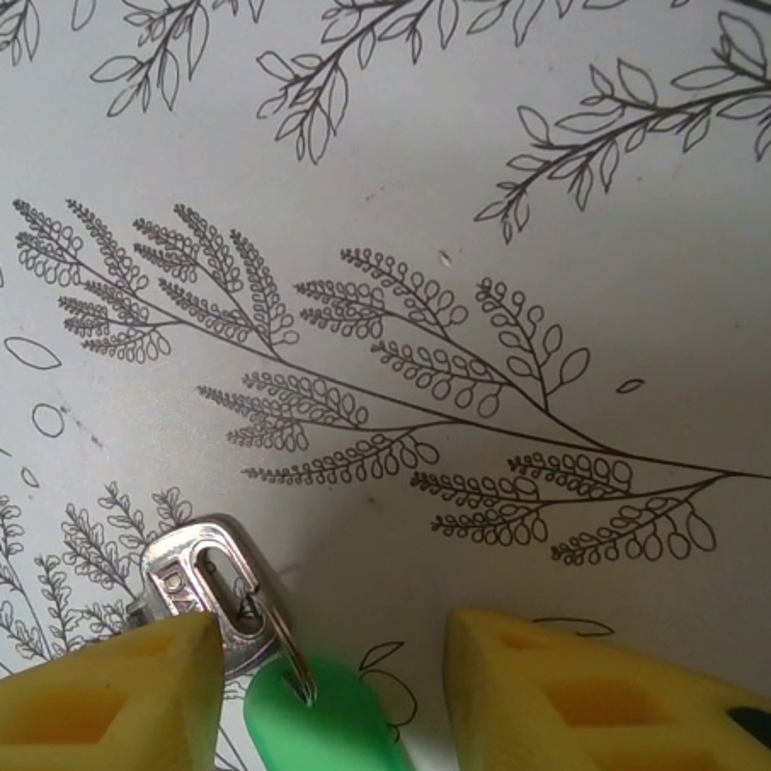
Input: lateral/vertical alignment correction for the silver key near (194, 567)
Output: Jog 2.2cm left and 0.3cm up.
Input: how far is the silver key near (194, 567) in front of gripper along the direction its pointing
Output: 1.3cm from the fingertips.
